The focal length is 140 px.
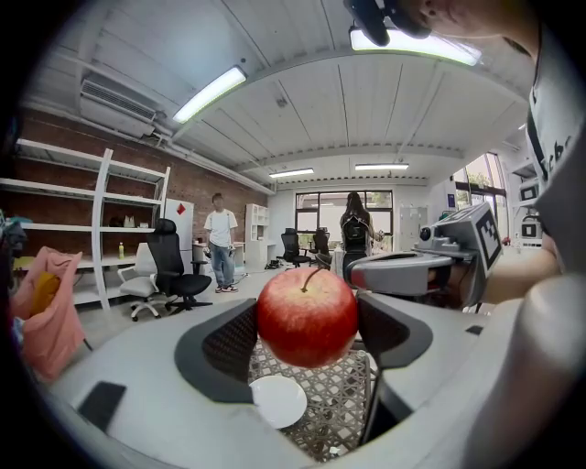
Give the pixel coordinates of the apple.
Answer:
[307,315]

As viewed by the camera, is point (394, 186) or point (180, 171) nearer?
point (180, 171)

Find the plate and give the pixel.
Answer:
[277,401]

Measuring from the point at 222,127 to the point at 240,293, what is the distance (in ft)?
9.05

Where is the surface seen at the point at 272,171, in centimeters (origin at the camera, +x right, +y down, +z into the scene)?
(-85.9, -173.2, 373.8)

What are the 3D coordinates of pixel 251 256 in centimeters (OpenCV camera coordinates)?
(-139.4, 70.1, 360.5)

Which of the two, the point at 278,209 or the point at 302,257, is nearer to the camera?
the point at 302,257

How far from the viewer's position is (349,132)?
2.00m

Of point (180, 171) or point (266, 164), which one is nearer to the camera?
point (180, 171)

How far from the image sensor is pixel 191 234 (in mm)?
1978

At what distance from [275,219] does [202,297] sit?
3.43 m

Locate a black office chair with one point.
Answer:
(172, 267)

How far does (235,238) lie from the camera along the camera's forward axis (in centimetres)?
355.6

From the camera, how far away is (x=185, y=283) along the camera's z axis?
1.13 m

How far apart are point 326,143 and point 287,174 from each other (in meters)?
1.16

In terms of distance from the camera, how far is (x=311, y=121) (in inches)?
71.41

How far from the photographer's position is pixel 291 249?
10.272 ft

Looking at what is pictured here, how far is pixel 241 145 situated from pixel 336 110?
1.93 meters

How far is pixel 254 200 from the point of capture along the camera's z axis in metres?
4.29

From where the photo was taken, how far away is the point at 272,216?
186.83 inches
